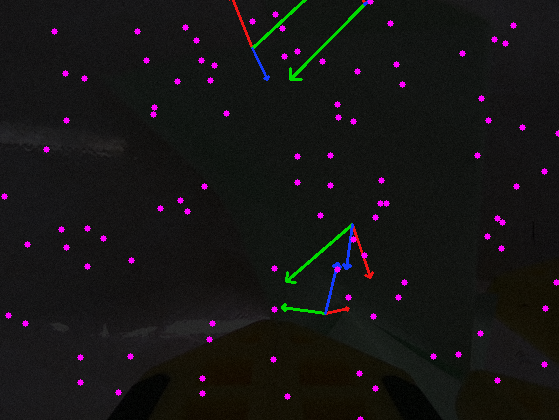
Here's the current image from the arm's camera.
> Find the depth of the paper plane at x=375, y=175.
Approximately 0.12 m
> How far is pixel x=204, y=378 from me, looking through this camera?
Approximately 0.07 m
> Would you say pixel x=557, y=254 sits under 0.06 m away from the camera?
No
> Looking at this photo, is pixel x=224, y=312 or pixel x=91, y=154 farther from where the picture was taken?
Pixel x=224, y=312
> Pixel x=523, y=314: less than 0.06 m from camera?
No
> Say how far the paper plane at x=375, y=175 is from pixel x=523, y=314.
Approximately 0.07 m
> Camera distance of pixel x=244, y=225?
Approximately 0.11 m
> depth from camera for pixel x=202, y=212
Approximately 0.11 m
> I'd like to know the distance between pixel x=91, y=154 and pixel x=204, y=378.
Approximately 0.07 m
